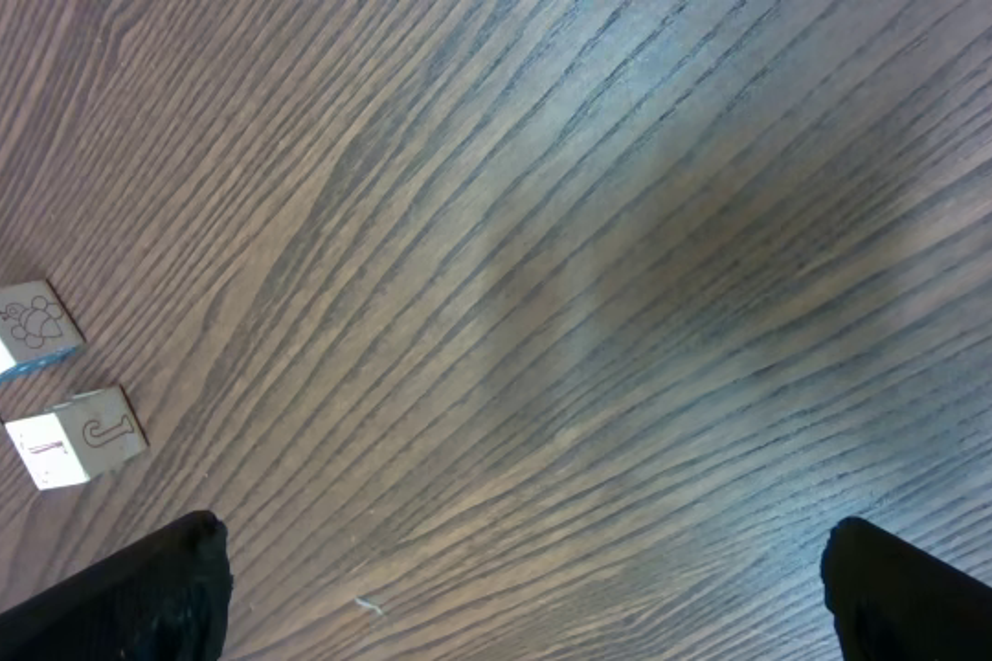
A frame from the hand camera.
<question>Are the gripper fingertips closer than 0.1m to the lettered cube seen at x=74, y=441? Answer yes or no.</question>
<answer>no</answer>
